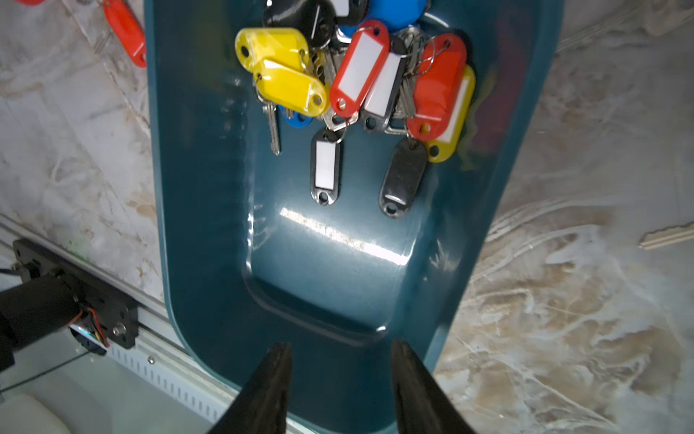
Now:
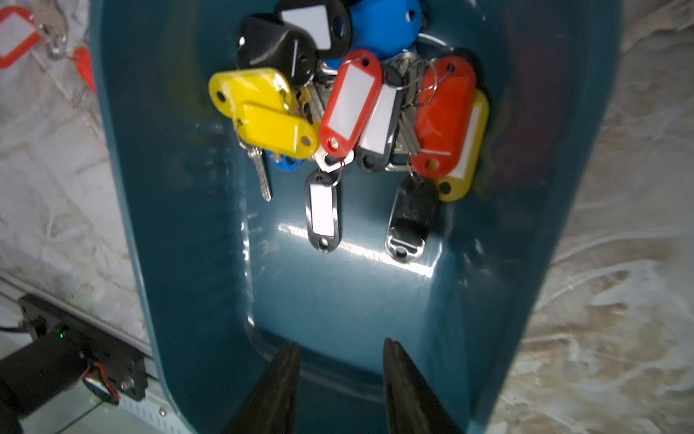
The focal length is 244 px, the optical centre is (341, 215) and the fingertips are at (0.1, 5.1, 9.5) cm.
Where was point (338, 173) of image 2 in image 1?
[342, 132]
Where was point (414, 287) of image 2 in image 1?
[400, 241]
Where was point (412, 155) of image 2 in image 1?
[409, 118]
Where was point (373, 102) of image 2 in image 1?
[379, 68]
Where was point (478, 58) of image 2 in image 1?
[469, 38]
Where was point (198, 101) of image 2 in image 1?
[222, 54]
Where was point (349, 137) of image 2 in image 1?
[355, 99]
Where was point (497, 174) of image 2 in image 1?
[476, 140]
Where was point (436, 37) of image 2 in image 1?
[437, 17]
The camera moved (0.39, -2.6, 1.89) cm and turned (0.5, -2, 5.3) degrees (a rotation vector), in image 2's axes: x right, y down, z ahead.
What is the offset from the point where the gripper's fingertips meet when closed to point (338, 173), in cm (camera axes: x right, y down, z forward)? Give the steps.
Same point in image 1: (342, 132)
Lens distortion: small, but non-square pixels can throw off triangulation
Depth ≈ 14.1 cm
Right of the camera = (x − centre x) × depth / focal length = (338 − 341) × 14.1 / 244 = -0.2 cm
Down from the camera = (y − centre y) × depth / focal length = (173 − 215) × 14.1 / 244 = -2.4 cm
From the fingertips = (right, down, depth) − fingertips = (-0.2, -2.4, 14.1) − (0.1, 5.1, 9.5) = (-0.3, -7.5, 4.6) cm
Would the fingertips close on that exact spot? no
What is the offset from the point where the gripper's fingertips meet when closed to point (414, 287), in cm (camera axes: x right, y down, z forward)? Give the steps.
Same point in image 1: (400, 241)
Lens distortion: small, but non-square pixels can throw off triangulation
Depth ≈ 14.7 cm
Right of the camera ≈ 4.4 cm
Down from the camera ≈ 4.0 cm
From the fingertips = (right, down, depth) − fingertips = (4.4, 4.0, 14.7) − (0.1, 5.1, 9.5) = (4.3, -1.1, 5.2) cm
Would the fingertips close on that exact spot? no
